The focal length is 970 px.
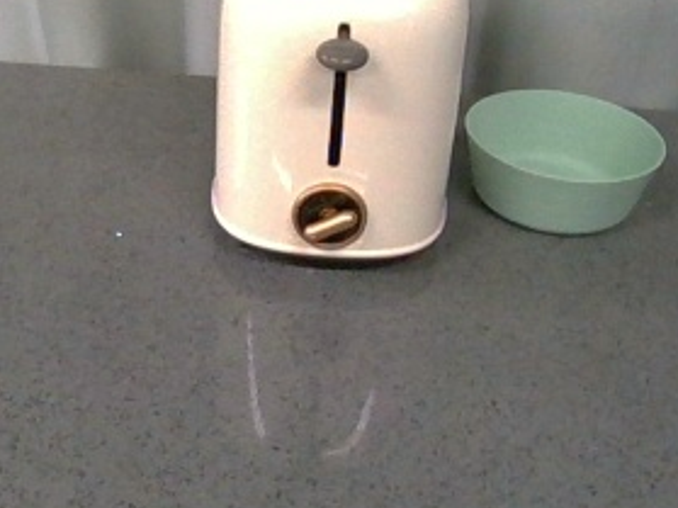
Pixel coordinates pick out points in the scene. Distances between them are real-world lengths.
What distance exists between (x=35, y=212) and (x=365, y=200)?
0.211 meters

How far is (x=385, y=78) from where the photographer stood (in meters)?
0.473

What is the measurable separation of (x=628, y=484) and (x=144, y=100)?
45.1 cm

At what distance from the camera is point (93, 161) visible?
2.103 ft

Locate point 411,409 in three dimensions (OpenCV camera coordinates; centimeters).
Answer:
(3.3, 7.2, 46.2)

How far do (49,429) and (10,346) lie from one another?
6.6 cm

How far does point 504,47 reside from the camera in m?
0.759

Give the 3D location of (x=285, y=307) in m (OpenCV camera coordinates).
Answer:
(-0.029, 0.028, 0.521)

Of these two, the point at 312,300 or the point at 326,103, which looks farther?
the point at 312,300

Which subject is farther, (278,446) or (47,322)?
(47,322)

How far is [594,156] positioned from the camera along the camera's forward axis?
0.663m

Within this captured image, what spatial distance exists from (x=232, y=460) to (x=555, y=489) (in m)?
0.138

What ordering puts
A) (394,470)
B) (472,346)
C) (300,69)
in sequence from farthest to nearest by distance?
(472,346), (300,69), (394,470)

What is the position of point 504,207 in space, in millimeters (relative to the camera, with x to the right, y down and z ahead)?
(98, -28, 600)

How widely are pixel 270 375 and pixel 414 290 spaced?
108 millimetres

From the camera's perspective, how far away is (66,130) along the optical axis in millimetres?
677

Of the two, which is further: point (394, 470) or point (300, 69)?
point (300, 69)

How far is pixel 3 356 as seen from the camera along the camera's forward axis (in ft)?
1.535

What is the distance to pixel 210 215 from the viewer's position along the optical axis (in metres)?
0.593

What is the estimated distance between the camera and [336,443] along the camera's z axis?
43.9cm

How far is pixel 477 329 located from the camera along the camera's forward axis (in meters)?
0.518

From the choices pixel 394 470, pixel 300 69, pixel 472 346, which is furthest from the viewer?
pixel 472 346

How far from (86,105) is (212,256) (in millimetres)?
228
